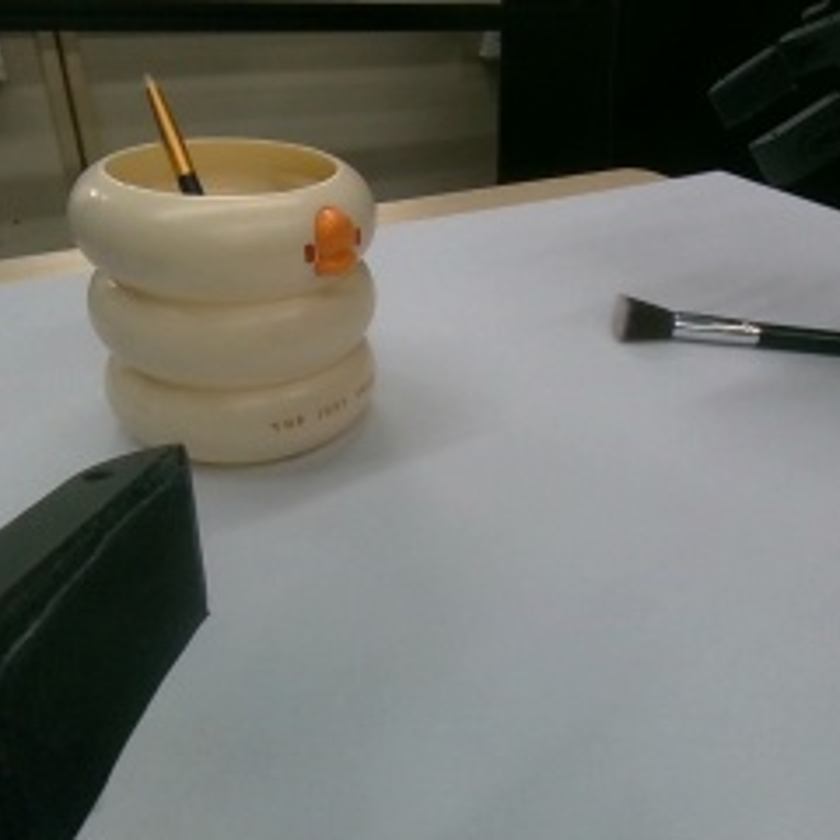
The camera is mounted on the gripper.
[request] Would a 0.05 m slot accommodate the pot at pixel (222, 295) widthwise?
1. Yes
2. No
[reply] 2
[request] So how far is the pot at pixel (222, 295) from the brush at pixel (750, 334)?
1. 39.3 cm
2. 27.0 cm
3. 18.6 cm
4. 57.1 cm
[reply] 2
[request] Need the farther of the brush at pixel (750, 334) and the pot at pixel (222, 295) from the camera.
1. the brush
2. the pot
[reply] 1
